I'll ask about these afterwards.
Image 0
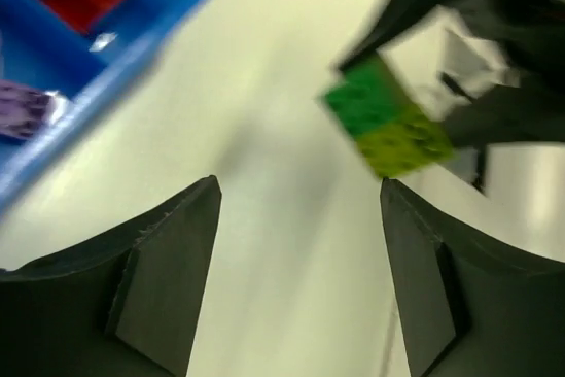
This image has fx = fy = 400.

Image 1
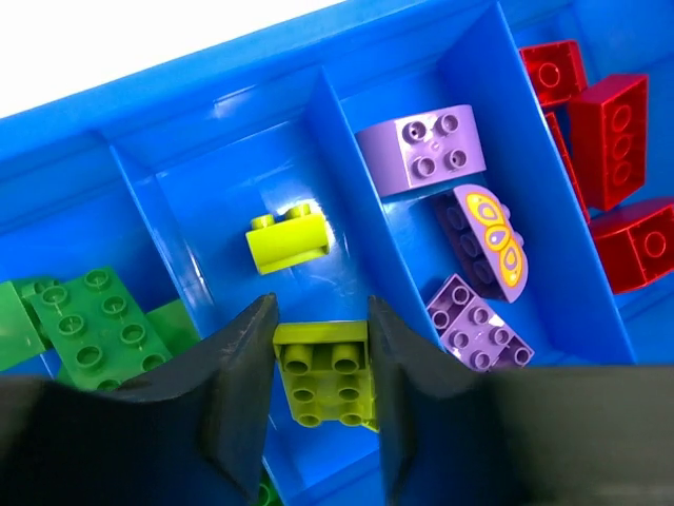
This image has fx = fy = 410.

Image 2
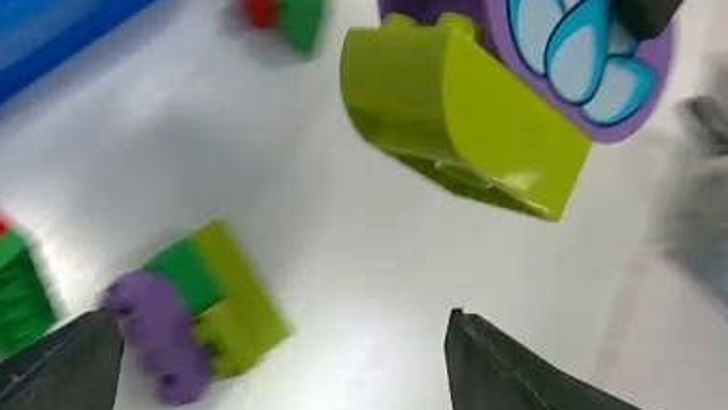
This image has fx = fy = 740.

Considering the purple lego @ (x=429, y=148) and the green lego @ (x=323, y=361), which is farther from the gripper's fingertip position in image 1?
The purple lego.
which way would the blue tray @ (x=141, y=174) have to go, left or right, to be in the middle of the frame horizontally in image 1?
Right.
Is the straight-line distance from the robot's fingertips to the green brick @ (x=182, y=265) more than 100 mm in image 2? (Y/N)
Y.
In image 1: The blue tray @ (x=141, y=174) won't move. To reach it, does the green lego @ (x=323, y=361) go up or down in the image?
Up.
